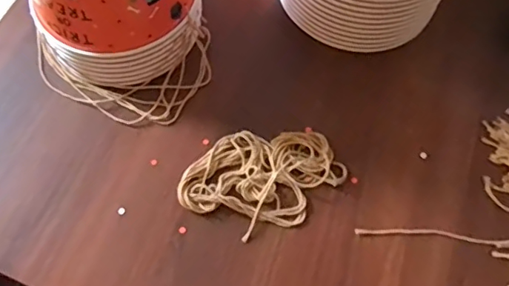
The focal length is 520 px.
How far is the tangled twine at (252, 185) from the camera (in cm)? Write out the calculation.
Endpoints: (179, 179), (347, 178)
Actual size ≈ 14.5 cm
Size in pixels = sqrt((347 - 179)^2 + (179 - 178)^2) = 168 px
Distance = focal length * actual size / size in pixels = 520 * 14.5 / 168 = 44.9 cm
